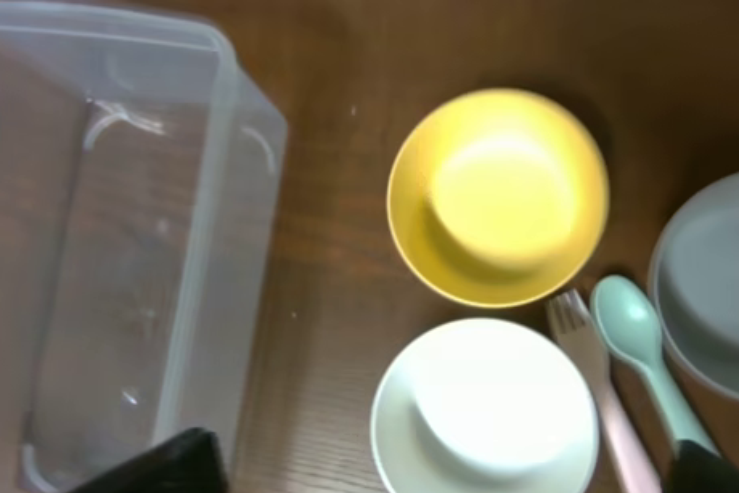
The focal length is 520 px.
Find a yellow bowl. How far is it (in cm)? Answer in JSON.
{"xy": [497, 182], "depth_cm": 32.7}
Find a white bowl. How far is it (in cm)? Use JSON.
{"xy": [485, 450], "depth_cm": 32.1}
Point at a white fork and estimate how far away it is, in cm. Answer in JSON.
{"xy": [572, 326], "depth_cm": 31.7}
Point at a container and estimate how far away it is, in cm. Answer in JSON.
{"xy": [108, 129], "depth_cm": 36.8}
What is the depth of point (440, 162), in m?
0.323
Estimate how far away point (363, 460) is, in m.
0.331
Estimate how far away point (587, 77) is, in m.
0.325
